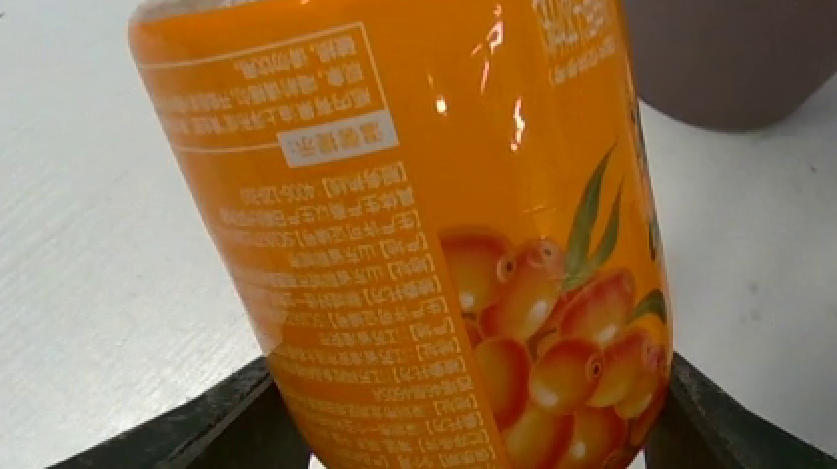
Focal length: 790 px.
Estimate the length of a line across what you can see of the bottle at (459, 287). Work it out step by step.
True size ≈ 5.6 cm
Endpoints: (261, 342), (658, 234)
Apparent size = √((658 − 261)² + (342 − 234)²) = 411 px
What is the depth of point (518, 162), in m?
0.09
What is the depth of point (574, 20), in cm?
8.7
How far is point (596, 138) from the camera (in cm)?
9.3
